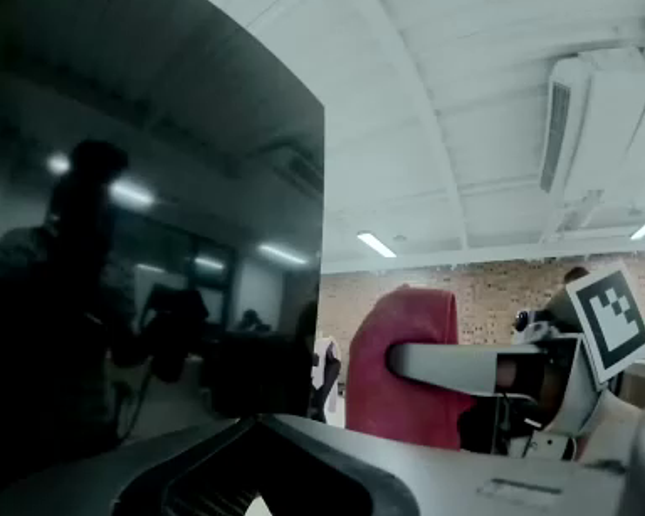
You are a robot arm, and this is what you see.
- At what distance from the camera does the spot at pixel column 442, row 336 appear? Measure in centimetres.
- Maybe 17.2 centimetres.
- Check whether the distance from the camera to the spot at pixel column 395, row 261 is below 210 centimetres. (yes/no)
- No.
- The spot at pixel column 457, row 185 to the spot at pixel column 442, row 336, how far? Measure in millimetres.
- Best guess: 3091 millimetres.
